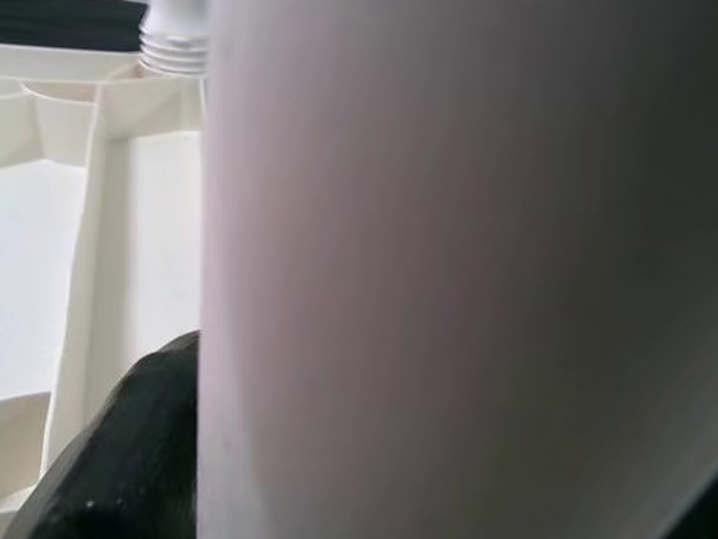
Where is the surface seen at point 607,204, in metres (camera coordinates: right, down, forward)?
(0.022, -0.006, 0.050)

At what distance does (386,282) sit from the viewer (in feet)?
0.180

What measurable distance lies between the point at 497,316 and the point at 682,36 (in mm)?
28

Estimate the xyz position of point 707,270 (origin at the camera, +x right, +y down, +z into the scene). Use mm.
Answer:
(34, 0, 55)

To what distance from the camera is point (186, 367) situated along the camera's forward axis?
7.0cm

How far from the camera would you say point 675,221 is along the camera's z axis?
0.052 m

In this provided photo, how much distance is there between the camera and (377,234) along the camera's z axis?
5.4 cm

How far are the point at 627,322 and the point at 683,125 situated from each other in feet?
0.061

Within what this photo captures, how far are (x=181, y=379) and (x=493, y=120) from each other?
4.7cm

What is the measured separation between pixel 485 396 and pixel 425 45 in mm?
33

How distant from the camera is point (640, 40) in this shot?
0.150 feet

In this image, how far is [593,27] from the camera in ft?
0.149

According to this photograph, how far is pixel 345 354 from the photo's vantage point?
0.058 metres

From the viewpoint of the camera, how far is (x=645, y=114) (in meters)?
0.048

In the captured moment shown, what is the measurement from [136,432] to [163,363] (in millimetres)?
12

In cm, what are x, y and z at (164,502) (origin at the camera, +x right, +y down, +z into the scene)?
(-2.1, 2.5, 6.0)

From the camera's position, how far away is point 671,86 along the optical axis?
0.047 m
